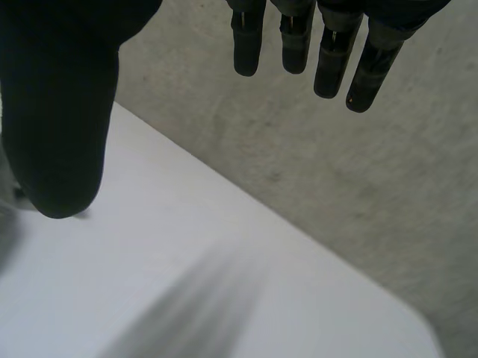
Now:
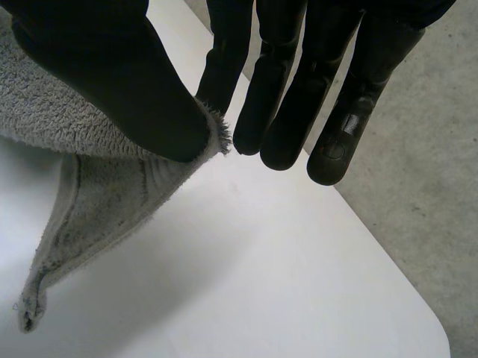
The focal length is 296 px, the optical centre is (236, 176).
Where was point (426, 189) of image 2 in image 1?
[361, 195]
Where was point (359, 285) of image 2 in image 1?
[330, 310]
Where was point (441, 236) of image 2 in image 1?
[388, 234]
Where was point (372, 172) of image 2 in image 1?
[311, 193]
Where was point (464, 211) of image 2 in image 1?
[399, 205]
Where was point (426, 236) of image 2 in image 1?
[376, 238]
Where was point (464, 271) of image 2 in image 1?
[419, 258]
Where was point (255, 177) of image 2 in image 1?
[197, 239]
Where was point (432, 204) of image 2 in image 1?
[370, 207]
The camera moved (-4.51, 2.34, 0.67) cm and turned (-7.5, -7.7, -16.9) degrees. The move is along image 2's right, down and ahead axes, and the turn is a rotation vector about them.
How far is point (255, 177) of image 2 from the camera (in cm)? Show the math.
Match in image 1: (197, 239)
Lens distortion: small
With the camera's turn undone = (197, 239) rotated by (7.5, 7.7, 16.9) degrees = (226, 192)
Shift in x = 226 − 255 = -29 px
Pixels from centre = 226 − 236 = -10 px
Depth = (focal length × move right − pixels from centre × move ahead) / shift = (296 × (-4.51) − (-10) × 0.67) / (-29) = (-1334.96 − (-6.7)) / (-29) = -1328.26 / (-29) = 45.8 cm
